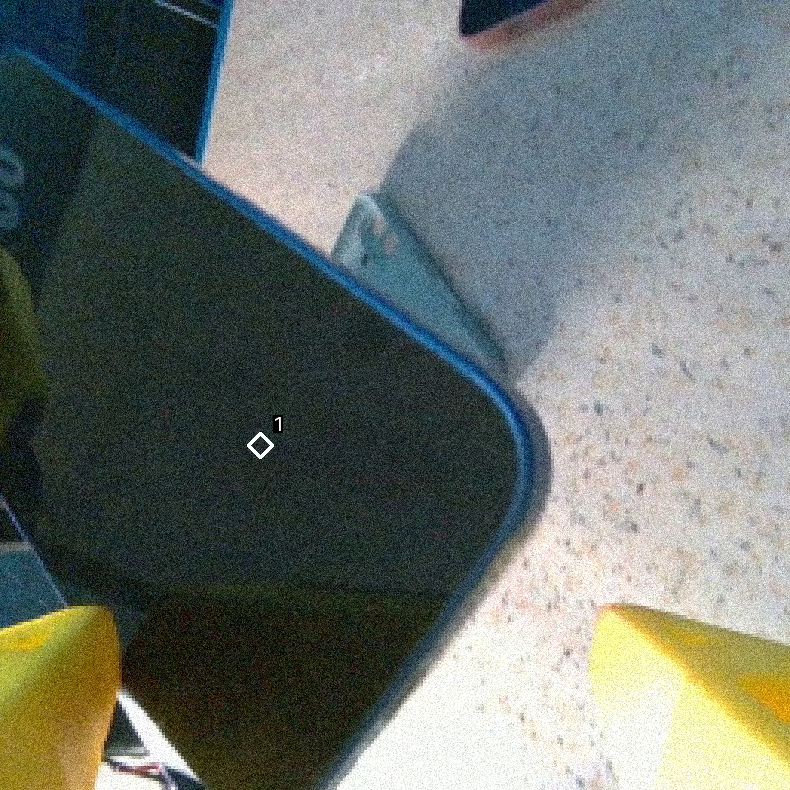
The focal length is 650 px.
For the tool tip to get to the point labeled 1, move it 0.013 m left, 0.029 m up and 0.007 m forward.
